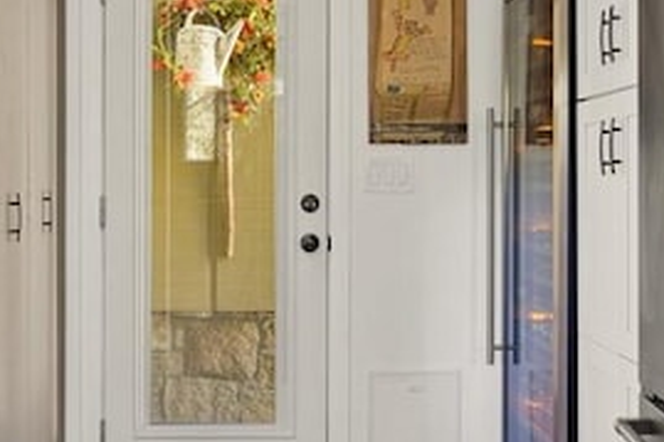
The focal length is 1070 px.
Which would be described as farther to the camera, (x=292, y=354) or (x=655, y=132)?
(x=292, y=354)

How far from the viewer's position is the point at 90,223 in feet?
12.3

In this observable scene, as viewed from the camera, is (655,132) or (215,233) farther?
(215,233)

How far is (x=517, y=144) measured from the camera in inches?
140

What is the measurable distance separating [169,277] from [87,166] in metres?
0.49

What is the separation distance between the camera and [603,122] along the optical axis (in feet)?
9.23

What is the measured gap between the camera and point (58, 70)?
11.8ft

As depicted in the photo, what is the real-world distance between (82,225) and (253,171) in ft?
2.07

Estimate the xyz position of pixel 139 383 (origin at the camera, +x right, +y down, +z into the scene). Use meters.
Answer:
(-0.69, 0.58, 3.84)

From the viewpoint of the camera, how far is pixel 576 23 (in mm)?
3031

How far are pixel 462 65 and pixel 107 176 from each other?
1.32 m

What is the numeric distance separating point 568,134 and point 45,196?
1.65 meters

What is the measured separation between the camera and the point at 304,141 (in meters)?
3.83

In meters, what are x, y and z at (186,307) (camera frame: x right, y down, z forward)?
(-0.52, 0.31, 3.85)

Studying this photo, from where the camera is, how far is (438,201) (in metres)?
3.86

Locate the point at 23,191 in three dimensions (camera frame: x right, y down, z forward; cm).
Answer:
(-91, -9, 312)

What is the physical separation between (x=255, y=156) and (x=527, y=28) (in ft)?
3.49

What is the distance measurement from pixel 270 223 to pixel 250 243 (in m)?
0.10

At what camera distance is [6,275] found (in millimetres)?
2931

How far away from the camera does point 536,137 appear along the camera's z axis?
10.9 feet
